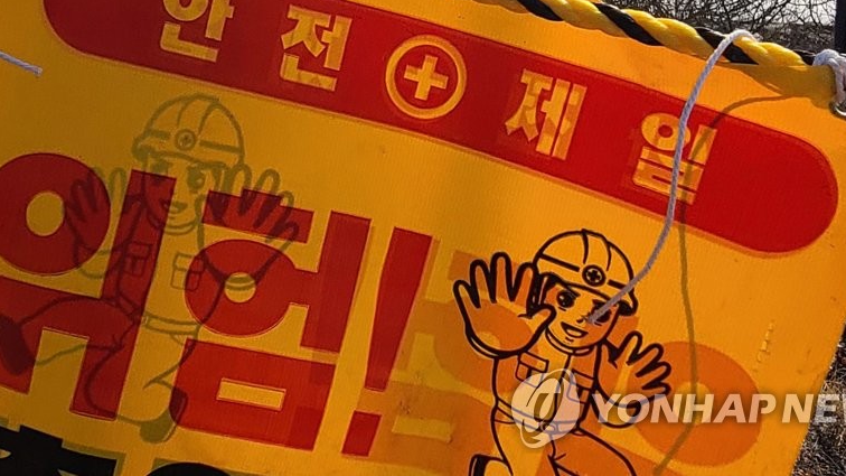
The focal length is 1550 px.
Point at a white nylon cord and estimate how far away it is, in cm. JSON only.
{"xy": [675, 173], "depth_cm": 77.4}
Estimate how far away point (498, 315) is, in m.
0.830
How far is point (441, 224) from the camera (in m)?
0.829
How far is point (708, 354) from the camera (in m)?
0.808
